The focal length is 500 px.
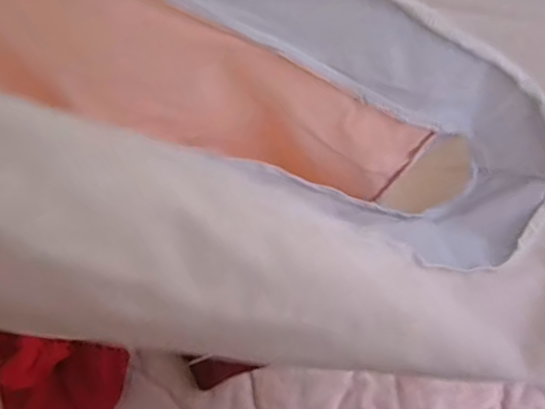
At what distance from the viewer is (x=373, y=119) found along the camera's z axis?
24.7 cm

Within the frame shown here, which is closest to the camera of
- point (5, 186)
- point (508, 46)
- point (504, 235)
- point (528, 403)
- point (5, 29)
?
point (5, 186)

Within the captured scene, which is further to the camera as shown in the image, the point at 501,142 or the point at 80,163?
the point at 501,142

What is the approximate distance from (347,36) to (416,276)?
125mm

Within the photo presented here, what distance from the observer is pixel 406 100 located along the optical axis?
24.0 centimetres

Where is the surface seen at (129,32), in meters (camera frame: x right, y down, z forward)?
(-0.055, -0.068, 0.202)

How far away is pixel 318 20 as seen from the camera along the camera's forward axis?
20.6cm

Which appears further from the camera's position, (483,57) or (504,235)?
(504,235)

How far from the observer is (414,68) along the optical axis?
228 millimetres

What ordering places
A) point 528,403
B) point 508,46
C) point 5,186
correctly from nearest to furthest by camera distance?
point 5,186 < point 508,46 < point 528,403

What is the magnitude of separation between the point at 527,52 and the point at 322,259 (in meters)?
0.152

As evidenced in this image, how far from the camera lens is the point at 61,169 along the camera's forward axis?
17.4 cm

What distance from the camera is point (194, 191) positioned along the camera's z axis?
0.193 meters

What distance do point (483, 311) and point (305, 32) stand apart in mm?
174

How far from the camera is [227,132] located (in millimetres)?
264

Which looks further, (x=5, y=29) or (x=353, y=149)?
(x=353, y=149)

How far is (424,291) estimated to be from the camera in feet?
0.833

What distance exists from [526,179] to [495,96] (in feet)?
0.226

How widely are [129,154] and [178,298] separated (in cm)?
5.6

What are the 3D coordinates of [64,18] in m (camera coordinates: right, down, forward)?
(-0.078, -0.071, 0.199)

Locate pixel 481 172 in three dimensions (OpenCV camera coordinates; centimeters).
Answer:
(13.9, -2.1, 31.8)

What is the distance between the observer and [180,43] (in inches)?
8.09

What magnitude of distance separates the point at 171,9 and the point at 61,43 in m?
0.046
